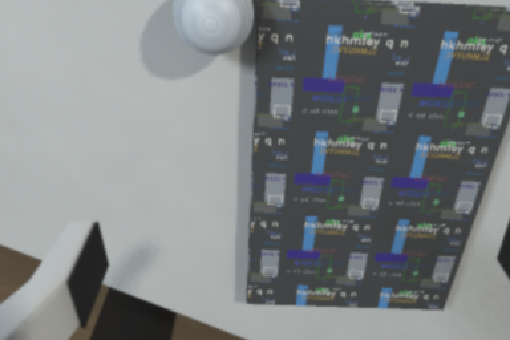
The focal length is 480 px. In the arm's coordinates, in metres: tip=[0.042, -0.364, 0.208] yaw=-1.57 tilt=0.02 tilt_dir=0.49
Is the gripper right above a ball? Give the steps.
Ball: pixel (213, 12)
Going straight down, the gripper lands at: (283, 58)
Gap right in the picture: about -0.031 m
Gap up in the picture: about 0.027 m
Picture right, in the arm's axes = (cos(yaw), sin(yaw)) = (cos(-1.57), sin(-1.57)) = (0.001, -1.000)
Picture up, in the arm's axes = (-sin(yaw), cos(yaw)) = (1.000, 0.001)
Move = gap right * picture right + gap up * picture up = -0.031 * (0.001, -1.000) + 0.027 * (1.000, 0.001) = (0.027, 0.031) m
Goal = tip + move = (0.042, -0.364) + (0.027, 0.031) = (0.069, -0.333) m
Length of the move = sqrt(0.027^2 + 0.031^2) = 0.041 m
Lined up (within 0.02 m)? 0.041 >= 0.02, so no
